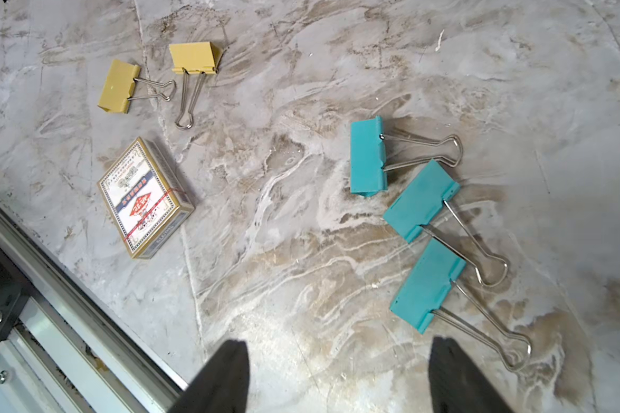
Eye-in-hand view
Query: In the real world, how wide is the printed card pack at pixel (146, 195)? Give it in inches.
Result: About 2.6 in
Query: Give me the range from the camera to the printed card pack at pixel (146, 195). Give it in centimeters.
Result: About 30.7 cm
